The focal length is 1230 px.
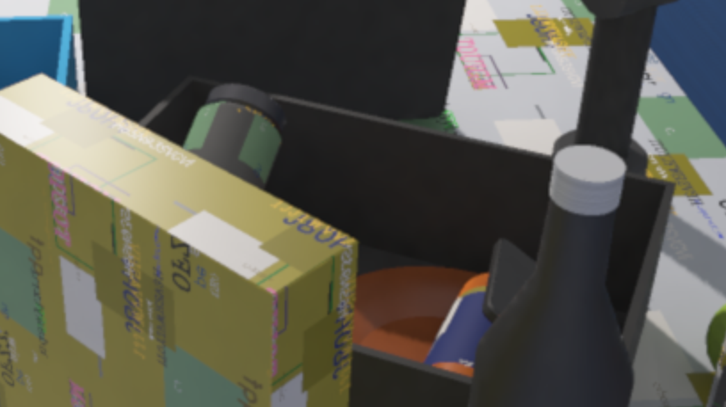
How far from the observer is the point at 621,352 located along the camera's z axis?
0.585 metres

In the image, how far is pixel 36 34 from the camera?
1.155 metres

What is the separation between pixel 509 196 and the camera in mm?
920

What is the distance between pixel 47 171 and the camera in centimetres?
54.9

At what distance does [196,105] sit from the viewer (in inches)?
38.47

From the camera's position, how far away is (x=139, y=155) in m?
0.554
